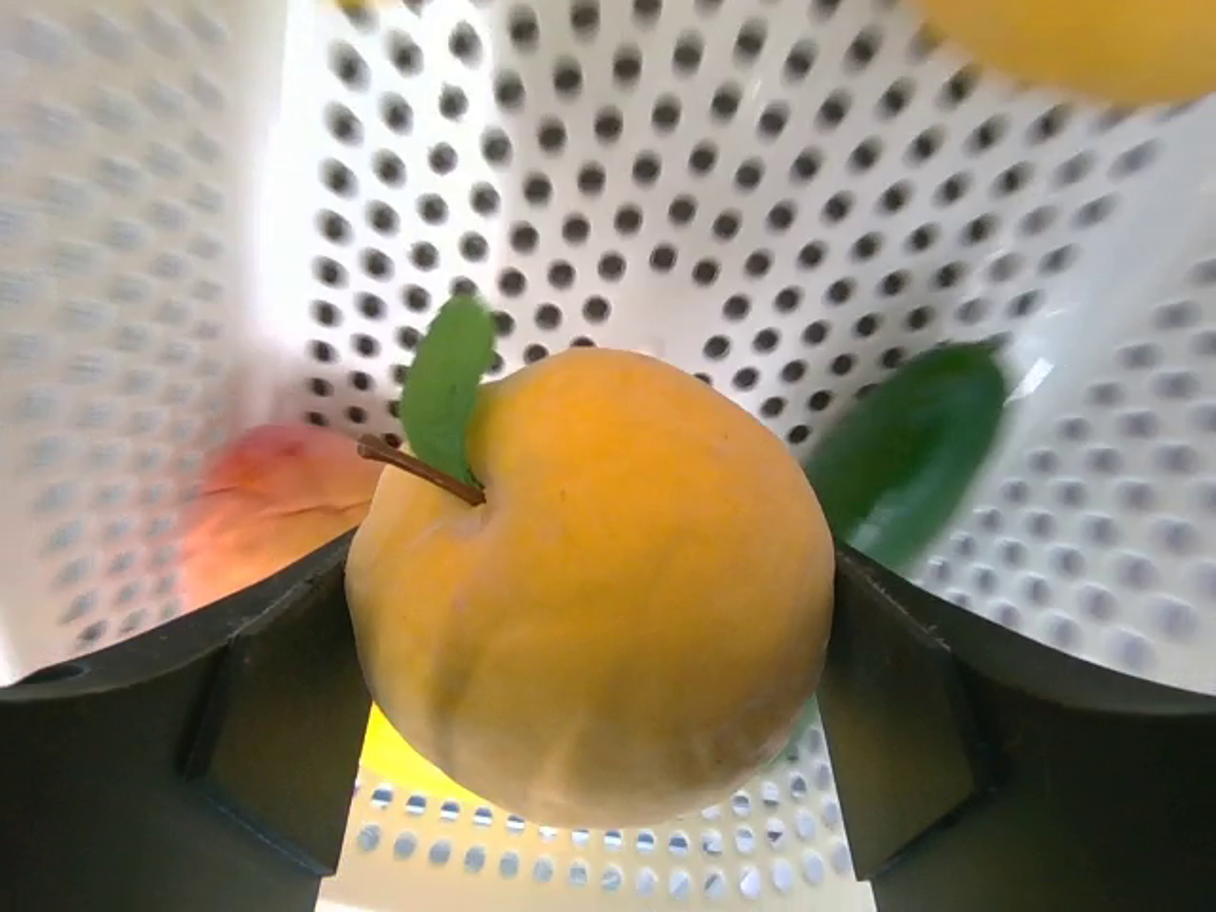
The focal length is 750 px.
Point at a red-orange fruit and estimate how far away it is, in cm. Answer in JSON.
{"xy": [268, 515], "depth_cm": 17.1}
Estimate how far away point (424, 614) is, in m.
0.098
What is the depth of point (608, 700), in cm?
9.5
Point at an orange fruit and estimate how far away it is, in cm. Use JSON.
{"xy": [599, 572], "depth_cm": 9.5}
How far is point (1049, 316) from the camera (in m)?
0.179
